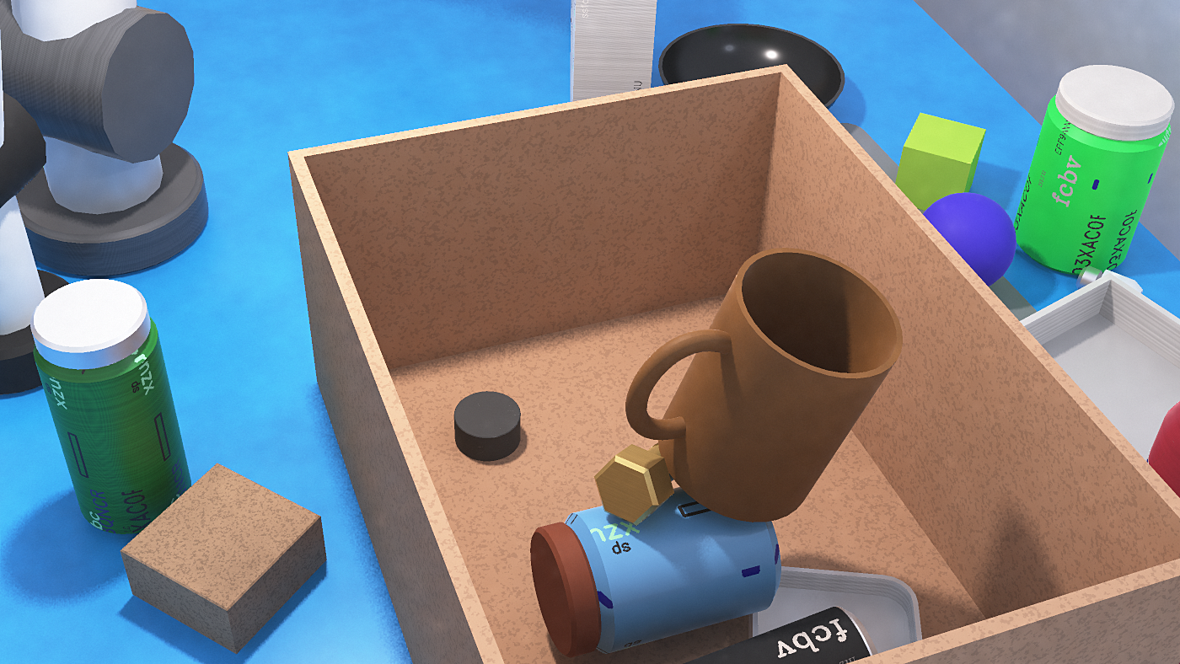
Input: I need to know which is nearer the camera, the ball or the bolt. Reply in plain English.
Output: The bolt is closer.
Input: Grasp planning: width of the jar located at x=110, y=403? Report lengths in centimeters. Reply in plain English.
Output: About 5.9 cm, judging by the image.
Input: Across, is the bolt bigger than 5.6 cm?
Output: No
